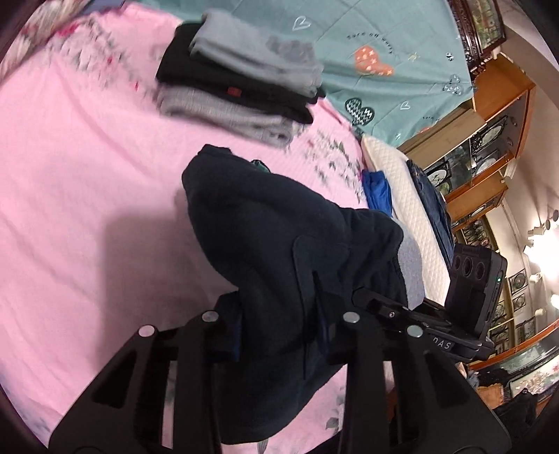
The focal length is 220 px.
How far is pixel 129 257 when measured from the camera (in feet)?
0.497

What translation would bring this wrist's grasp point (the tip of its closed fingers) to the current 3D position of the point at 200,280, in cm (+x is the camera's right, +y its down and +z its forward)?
(-7.4, 2.0, 5.7)

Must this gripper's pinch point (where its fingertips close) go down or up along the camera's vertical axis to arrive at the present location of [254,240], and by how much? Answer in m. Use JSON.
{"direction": "up", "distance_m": 0.026}

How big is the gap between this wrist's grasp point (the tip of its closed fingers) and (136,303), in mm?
121

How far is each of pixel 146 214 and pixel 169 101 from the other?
0.145m

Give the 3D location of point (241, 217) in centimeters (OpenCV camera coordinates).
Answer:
(-1.9, -0.3, 11.0)

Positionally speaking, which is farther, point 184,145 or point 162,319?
point 184,145

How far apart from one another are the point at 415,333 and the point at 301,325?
5.5 cm

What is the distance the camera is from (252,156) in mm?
321

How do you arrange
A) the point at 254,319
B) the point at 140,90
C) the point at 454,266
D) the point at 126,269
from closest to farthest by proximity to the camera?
the point at 254,319, the point at 126,269, the point at 454,266, the point at 140,90

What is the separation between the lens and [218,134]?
291mm

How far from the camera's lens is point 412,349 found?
55mm

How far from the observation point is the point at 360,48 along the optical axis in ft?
1.465

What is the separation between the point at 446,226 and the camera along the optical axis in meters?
0.658

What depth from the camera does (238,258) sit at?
108 millimetres

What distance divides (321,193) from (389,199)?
1.119ft

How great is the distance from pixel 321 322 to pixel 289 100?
1.011 ft

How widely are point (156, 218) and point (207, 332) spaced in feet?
0.507

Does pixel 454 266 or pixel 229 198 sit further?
pixel 454 266

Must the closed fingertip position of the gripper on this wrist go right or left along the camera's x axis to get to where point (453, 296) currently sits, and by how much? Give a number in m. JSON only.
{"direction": "right", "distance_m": 0.191}

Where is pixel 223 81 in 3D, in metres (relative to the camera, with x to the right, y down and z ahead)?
(-0.071, -0.177, 0.222)

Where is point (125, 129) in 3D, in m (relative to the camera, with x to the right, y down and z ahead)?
(-0.182, -0.110, 0.189)

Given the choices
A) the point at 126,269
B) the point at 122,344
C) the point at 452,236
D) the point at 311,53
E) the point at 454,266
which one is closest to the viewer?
the point at 122,344

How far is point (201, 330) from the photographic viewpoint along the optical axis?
0.069 metres

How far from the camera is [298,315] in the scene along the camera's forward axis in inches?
3.88

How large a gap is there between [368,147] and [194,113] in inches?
23.85

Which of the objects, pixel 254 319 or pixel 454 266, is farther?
pixel 454 266
